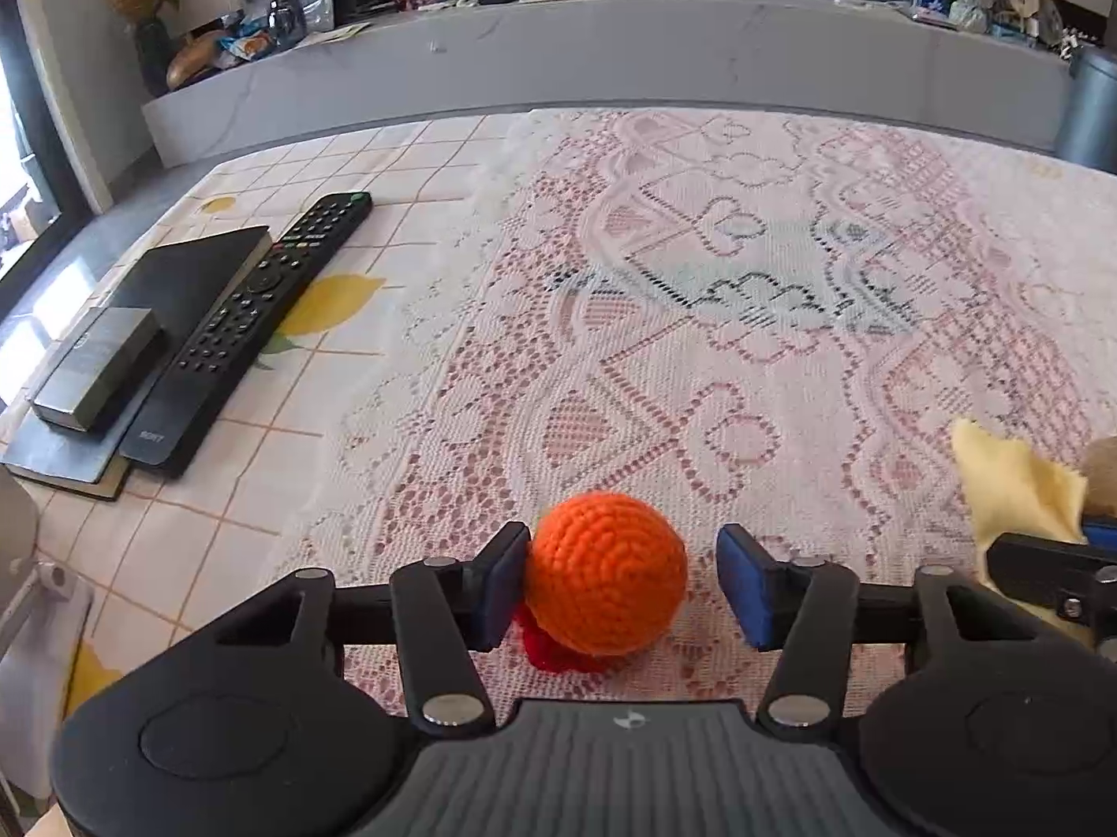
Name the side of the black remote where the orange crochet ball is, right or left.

Right

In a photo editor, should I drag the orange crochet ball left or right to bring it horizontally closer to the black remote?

Left

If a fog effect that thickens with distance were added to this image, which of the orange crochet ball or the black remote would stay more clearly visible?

The orange crochet ball

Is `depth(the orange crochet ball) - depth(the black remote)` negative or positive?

Negative

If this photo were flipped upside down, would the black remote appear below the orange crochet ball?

Yes

